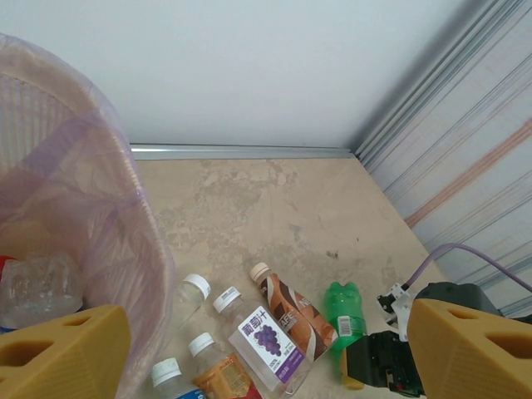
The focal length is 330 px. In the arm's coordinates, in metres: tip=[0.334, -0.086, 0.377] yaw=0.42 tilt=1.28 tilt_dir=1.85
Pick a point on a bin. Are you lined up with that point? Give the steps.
Bin: pixel (125, 216)
Going straight down, the gripper lands: below the image
Error right in the image ≈ -0.053 m
Error up in the image ≈ 0.083 m
Image right, in the arm's axes = (cos(yaw), sin(yaw)) = (cos(0.42), sin(0.42)) = (0.913, 0.408)
Image up, in the arm's axes = (-sin(yaw), cos(yaw)) = (-0.408, 0.913)
Move = error right × image right + error up × image up = -0.053 × (0.913, 0.408) + 0.083 × (-0.408, 0.913) = (-0.082, 0.054) m
New position = tip + move = (0.334, -0.086) + (-0.082, 0.054) = (0.252, -0.032) m
Length of the move = √((-0.082)² + 0.054²) = 0.098 m
Lined up (within 0.02 m)? 0.098 ≥ 0.02, so no
